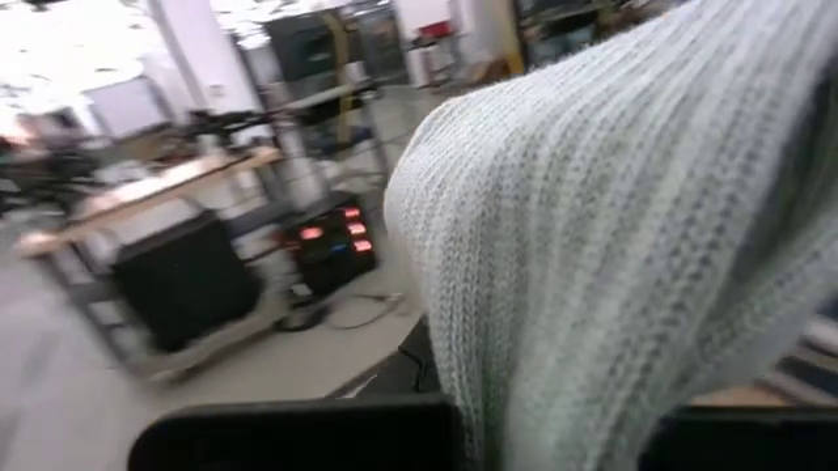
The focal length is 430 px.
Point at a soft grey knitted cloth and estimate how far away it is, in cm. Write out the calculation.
Position in the image: (612, 240)
Opposite edges: (431, 328), (810, 173)
Size in the image = √((810 − 431)² + (328 − 173)²) = 409 px
True size ≈ 5.8 cm
Depth = focal length × true size ÷ size in the image = 430 × 5.8 ÷ 409 = 6.1 cm
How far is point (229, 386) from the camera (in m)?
1.98
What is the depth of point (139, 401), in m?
2.06
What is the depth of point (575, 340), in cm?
6.0
